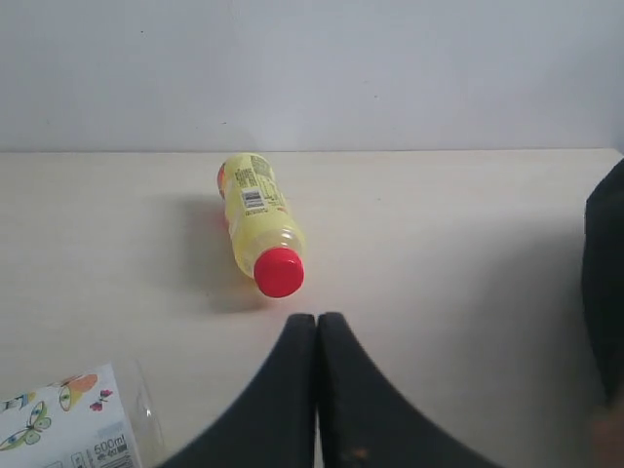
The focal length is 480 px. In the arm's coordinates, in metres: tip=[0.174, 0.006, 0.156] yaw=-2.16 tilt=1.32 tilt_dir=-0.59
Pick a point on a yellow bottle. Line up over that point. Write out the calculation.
Yellow bottle: pixel (253, 210)
Spot straight below the gripper: below the picture
Error right in the picture: about -0.047 m
Error up in the picture: about 0.270 m
Picture right, in the arm's axes = (cos(yaw), sin(yaw)) = (cos(-2.16), sin(-2.16)) = (-0.556, -0.831)
Picture up, in the arm's axes = (-sin(yaw), cos(yaw)) = (0.831, -0.556)
Move = error right * picture right + error up * picture up = -0.047 * (-0.556, -0.831) + 0.270 * (0.831, -0.556) = (0.251, -0.111) m
New position = tip + move = (0.174, 0.006) + (0.251, -0.111) = (0.425, -0.105) m
Length of the move = sqrt(0.251^2 + (-0.111)^2) = 0.274 m
Already lined up (within 0.02 m)? 0.274 >= 0.02, so no
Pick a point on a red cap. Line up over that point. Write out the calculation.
Red cap: pixel (280, 272)
Spot straight below the gripper: below the picture
Error right in the picture: about -0.022 m
Error up in the picture: about 0.203 m
Picture right, in the arm's axes = (cos(yaw), sin(yaw)) = (cos(-2.16), sin(-2.16)) = (-0.556, -0.831)
Picture up, in the arm's axes = (-sin(yaw), cos(yaw)) = (0.831, -0.556)
Move = error right * picture right + error up * picture up = -0.022 * (-0.556, -0.831) + 0.203 * (0.831, -0.556) = (0.181, -0.095) m
New position = tip + move = (0.174, 0.006) + (0.181, -0.095) = (0.355, -0.089) m
Length of the move = sqrt(0.181^2 + (-0.095)^2) = 0.204 m
Already lined up (within 0.02 m)? 0.204 >= 0.02, so no
